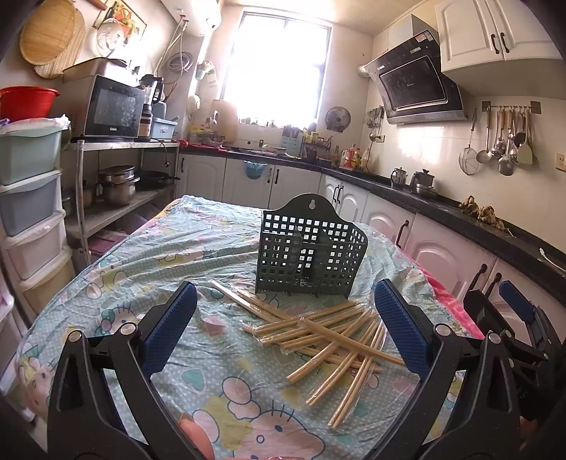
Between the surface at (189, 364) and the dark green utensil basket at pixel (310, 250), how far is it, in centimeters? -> Approx. 24.2 cm.
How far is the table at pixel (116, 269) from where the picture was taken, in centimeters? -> Approx. 29.2 cm.
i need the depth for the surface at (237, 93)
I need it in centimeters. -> Approx. 206.8 cm.
